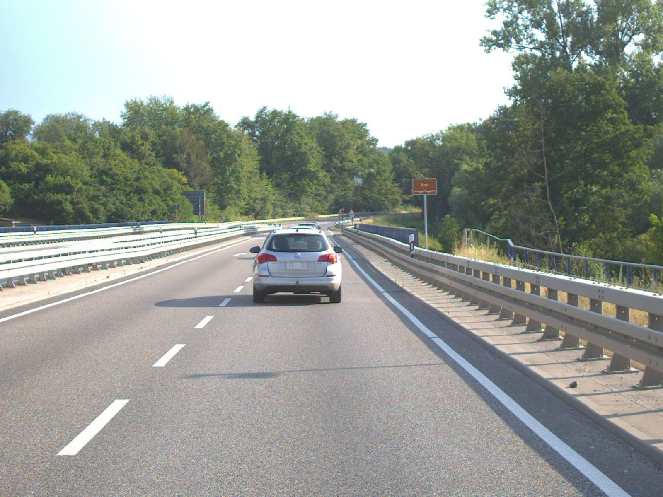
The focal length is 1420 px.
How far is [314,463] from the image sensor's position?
9.79 m

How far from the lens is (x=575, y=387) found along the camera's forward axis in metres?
13.8

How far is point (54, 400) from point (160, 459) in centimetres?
352

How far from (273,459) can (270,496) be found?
54.1 inches

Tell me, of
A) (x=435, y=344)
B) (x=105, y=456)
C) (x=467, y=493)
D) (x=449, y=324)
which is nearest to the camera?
(x=467, y=493)

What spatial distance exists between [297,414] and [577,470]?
339cm

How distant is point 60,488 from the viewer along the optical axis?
883 centimetres

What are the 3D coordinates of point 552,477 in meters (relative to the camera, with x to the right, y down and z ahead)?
(1.44, 1.48, 9.29)

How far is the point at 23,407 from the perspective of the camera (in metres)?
12.8

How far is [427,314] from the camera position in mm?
25830

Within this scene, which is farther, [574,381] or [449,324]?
[449,324]

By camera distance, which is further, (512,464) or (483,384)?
(483,384)

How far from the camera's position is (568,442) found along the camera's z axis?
10654mm

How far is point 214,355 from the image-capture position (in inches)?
705

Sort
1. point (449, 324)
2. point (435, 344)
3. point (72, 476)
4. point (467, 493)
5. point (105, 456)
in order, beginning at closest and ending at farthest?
point (467, 493) < point (72, 476) < point (105, 456) < point (435, 344) < point (449, 324)

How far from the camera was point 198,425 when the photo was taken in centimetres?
1169

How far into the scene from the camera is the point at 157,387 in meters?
14.4

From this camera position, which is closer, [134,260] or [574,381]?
[574,381]

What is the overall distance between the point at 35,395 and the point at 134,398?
981 millimetres

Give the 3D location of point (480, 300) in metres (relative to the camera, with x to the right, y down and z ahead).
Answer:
(2.84, 0.98, 27.07)

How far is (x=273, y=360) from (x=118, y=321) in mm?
7549

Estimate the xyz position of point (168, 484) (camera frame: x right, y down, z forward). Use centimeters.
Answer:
(-102, 147, 887)

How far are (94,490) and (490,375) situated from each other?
7.46 meters
